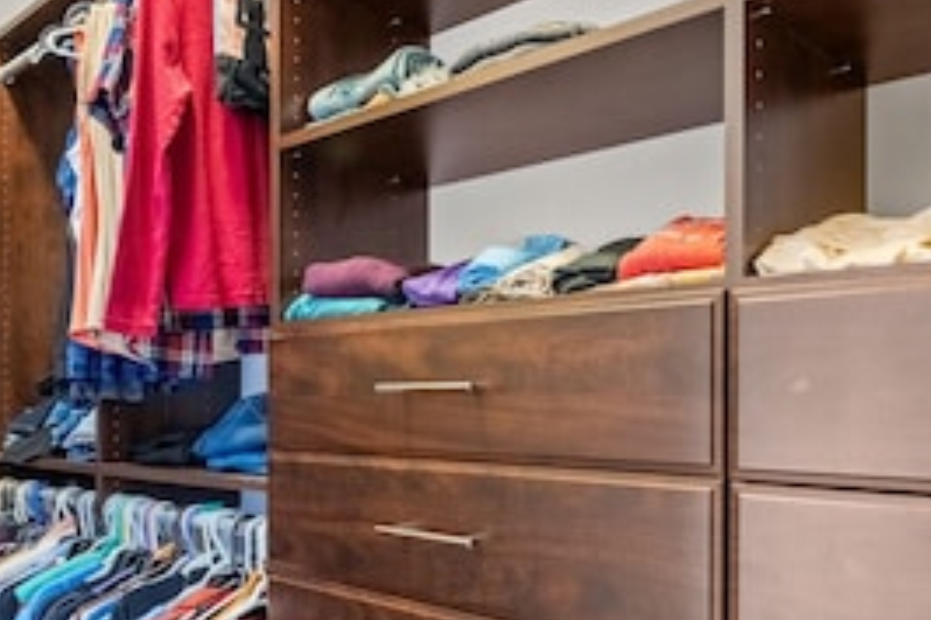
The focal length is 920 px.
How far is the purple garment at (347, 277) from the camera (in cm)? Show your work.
Endpoints: (301, 277), (408, 277)
Real span ≈ 16.2 cm
Span in pixels = 408 − 301 = 107 px
Distance = focal length × real span / span in pixels = 920 × 16.2 / 107 = 139.3 cm
